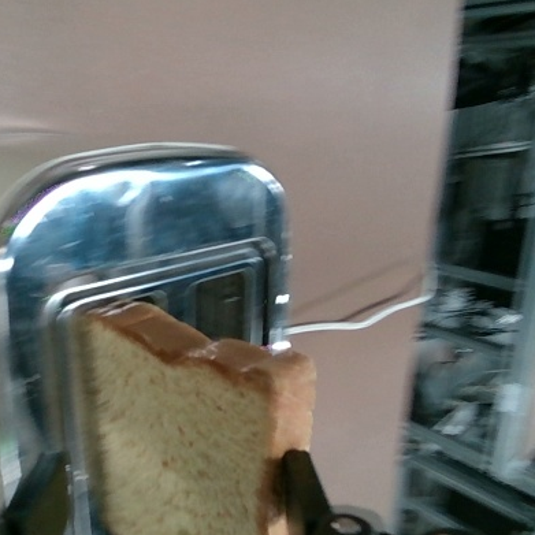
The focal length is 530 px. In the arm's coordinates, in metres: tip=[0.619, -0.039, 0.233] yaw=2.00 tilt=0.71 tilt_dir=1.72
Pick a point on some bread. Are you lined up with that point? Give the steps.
Bread: at (199, 416)
Where the gripper would land if it went straight down: (131, 435)
Gap right in the picture ≈ 0.006 m
Gap up in the picture ≈ 0.018 m
Picture right, in the arm's axes = (cos(yaw), sin(yaw)) = (cos(2.00), sin(2.00)) = (-0.416, 0.909)
Picture up, in the arm's axes = (-sin(yaw), cos(yaw)) = (-0.909, -0.416)
Move = gap right · picture right + gap up · picture up = 0.006 · (-0.416, 0.909) + 0.018 · (-0.909, -0.416) = (-0.019, -0.002) m
New position = tip + move = (0.619, -0.039) + (-0.019, -0.002) = (0.600, -0.041) m
Length of the move = √((-0.019)² + (-0.002)²) = 0.019 m
Lined up (within 0.02 m)? 0.019 < 0.02, so yes
